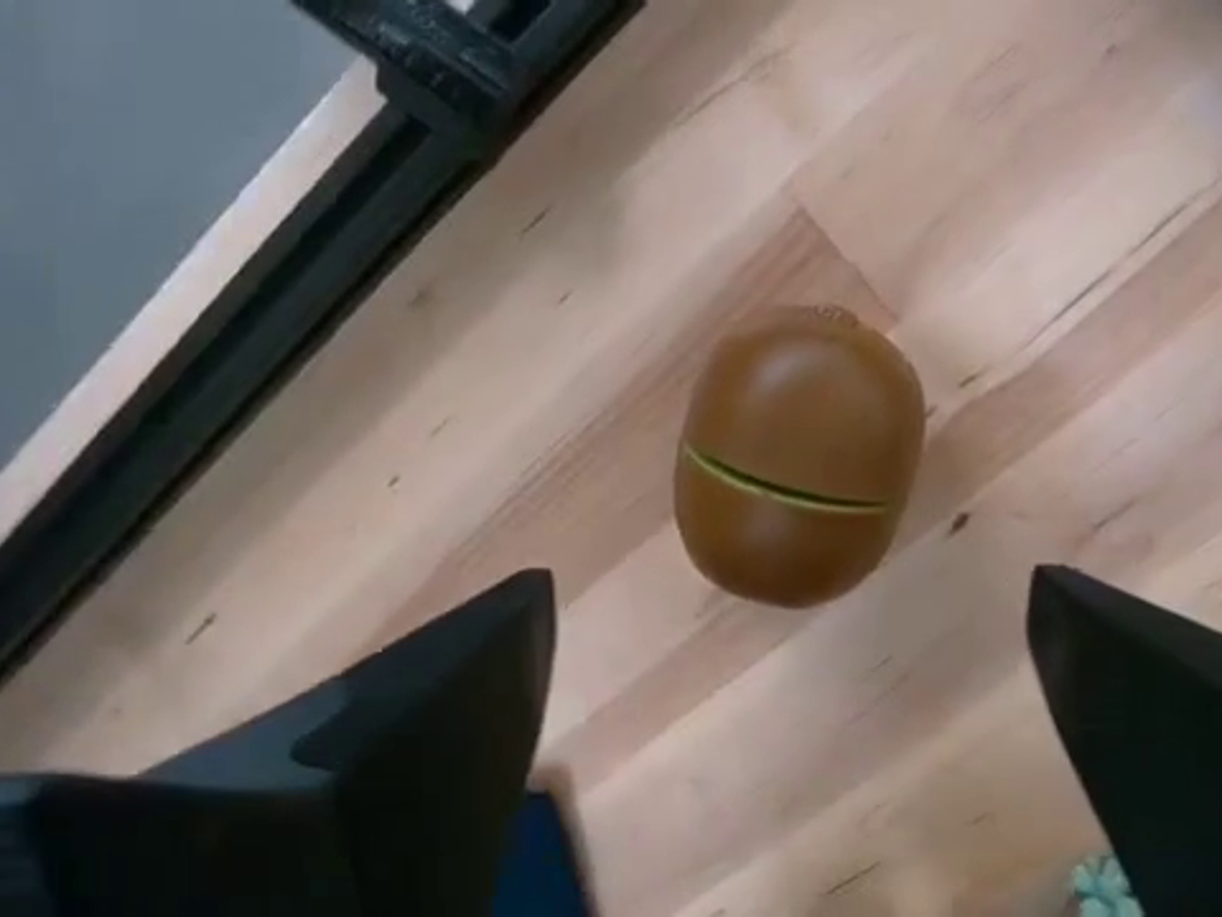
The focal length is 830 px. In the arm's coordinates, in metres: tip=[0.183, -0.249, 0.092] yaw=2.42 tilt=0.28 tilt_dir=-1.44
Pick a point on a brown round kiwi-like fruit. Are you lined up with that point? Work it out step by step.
Brown round kiwi-like fruit: pixel (800, 444)
Where the gripper would land: (837, 504)
Offset right in the image: about -0.007 m
Offset up in the image: about 0.012 m
Image right, in the arm's axes = (cos(yaw), sin(yaw)) = (cos(2.42), sin(2.42)) = (-0.751, 0.661)
Image up, in the arm's axes = (-sin(yaw), cos(yaw)) = (-0.661, -0.751)
Move = offset right * image right + offset up * image up = -0.007 * (-0.751, 0.661) + 0.012 * (-0.661, -0.751) = (-0.003, -0.014) m
Goal = tip + move = (0.183, -0.249) + (-0.003, -0.014) = (0.180, -0.263) m
Length of the move = sqrt((-0.003)^2 + (-0.014)^2) = 0.014 m
Lined up (within 0.02 m)? 0.014 < 0.02, so yes
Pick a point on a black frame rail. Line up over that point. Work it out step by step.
Black frame rail: pixel (479, 64)
Where the gripper would land: (837, 504)
Offset right in the image: about -0.081 m
Offset up in the image: about 0.091 m
Image right, in the arm's axes = (cos(yaw), sin(yaw)) = (cos(2.42), sin(2.42)) = (-0.751, 0.661)
Image up, in the arm's axes = (-sin(yaw), cos(yaw)) = (-0.661, -0.751)
Move = offset right * image right + offset up * image up = -0.081 * (-0.751, 0.661) + 0.091 * (-0.661, -0.751) = (0.001, -0.122) m
Goal = tip + move = (0.183, -0.249) + (0.001, -0.122) = (0.184, -0.371) m
Length of the move = sqrt(0.001^2 + (-0.122)^2) = 0.122 m
Lined up before the move (within 0.02 m)? 0.122 >= 0.02, so no
